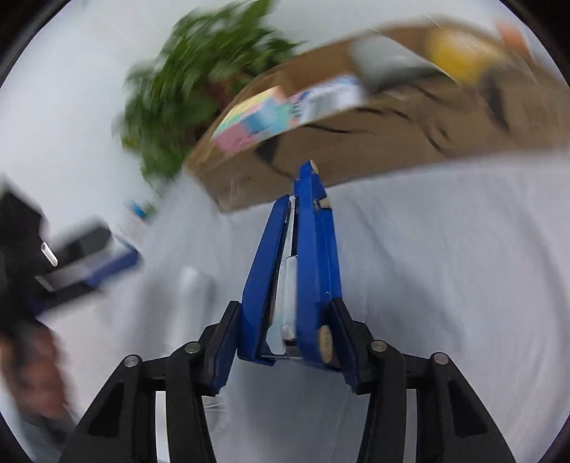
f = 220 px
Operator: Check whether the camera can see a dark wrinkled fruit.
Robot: no
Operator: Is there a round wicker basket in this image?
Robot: no
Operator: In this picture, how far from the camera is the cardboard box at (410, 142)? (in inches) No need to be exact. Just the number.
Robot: 6
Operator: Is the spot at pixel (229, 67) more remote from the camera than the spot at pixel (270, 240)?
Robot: yes
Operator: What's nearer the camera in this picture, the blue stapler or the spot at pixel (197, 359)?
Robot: spot at pixel (197, 359)
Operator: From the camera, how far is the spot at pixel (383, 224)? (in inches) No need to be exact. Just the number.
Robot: 5
